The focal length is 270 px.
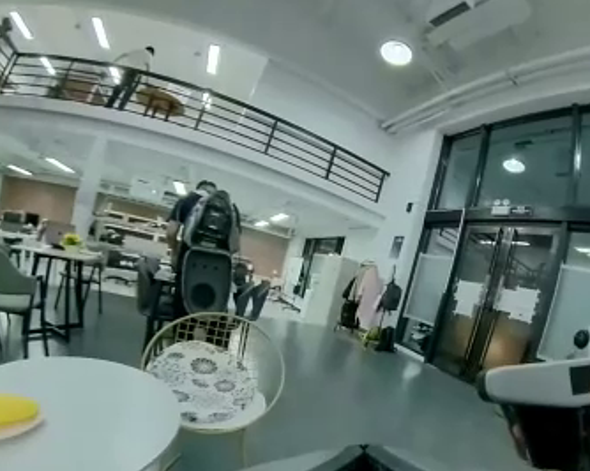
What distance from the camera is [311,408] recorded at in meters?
1.858

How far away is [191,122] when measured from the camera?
494.0 cm

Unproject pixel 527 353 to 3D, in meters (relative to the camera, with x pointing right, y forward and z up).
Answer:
(2.950, 2.349, -1.358)

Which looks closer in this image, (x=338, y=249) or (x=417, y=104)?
(x=417, y=104)

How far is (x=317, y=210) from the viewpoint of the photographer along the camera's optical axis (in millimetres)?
5782

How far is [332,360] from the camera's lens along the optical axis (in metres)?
3.214

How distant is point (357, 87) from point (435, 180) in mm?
2529

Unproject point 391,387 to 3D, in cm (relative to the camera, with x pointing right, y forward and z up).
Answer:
(104.3, 250.5, -167.8)

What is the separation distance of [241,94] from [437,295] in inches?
207.76

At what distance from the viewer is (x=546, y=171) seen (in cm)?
300.2

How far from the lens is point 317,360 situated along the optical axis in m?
3.113

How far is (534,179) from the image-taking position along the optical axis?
315.7 centimetres

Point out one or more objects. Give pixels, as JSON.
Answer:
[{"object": "shallow plate", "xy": [7, 433]}]

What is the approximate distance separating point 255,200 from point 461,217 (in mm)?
4057

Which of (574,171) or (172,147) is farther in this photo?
(172,147)

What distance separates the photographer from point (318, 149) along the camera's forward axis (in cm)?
537.4

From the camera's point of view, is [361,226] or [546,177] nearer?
[546,177]

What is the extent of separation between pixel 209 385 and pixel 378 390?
216.7 centimetres
